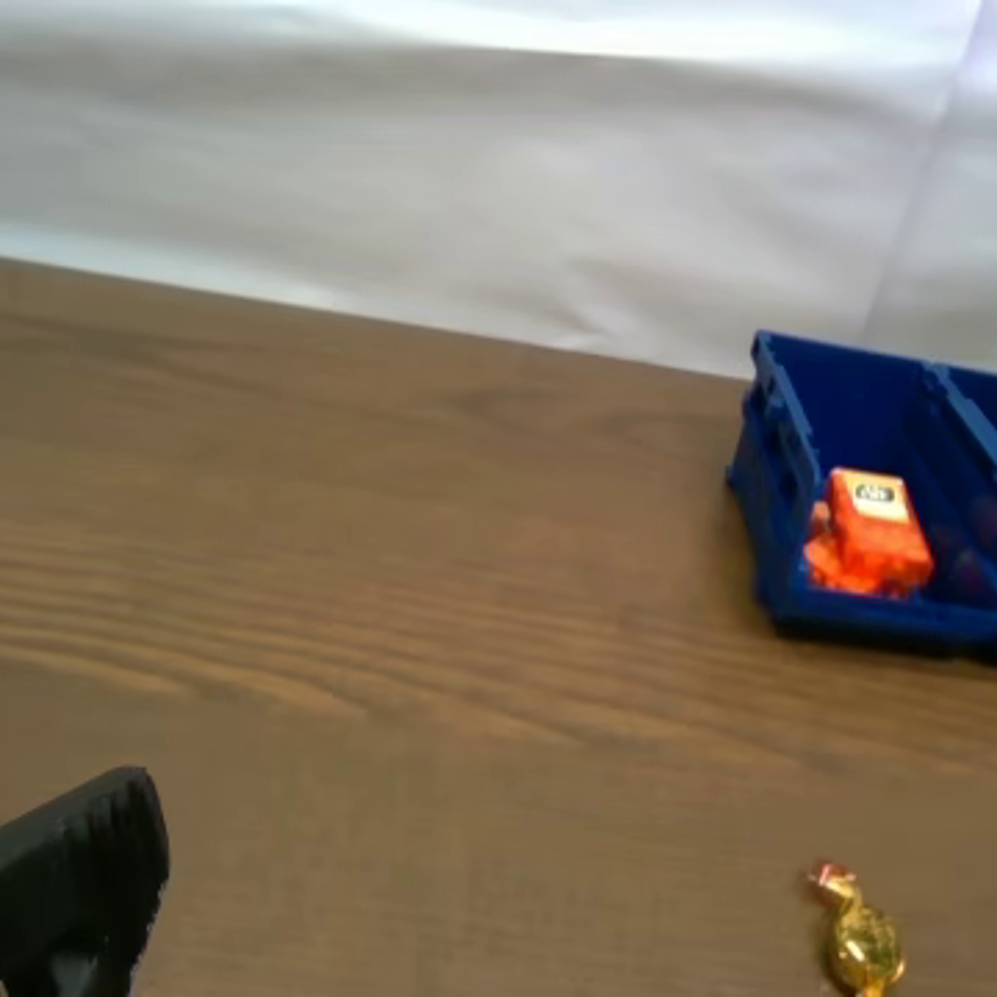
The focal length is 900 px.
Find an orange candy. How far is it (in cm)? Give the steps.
Pixel: (865, 549)
Endpoints: (808, 524), (926, 543)
Apparent size = √((926 - 808)² + (543 - 524)²) = 120 px
True size ≈ 5.1 cm
Distance from the camera = focal length · true size / apparent size = 900 · 5.1 / 120 = 38.2 cm
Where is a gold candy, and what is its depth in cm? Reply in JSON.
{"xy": [865, 954], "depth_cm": 25.9}
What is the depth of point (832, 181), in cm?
55.3
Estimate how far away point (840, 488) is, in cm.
41.6
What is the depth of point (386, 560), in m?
0.395
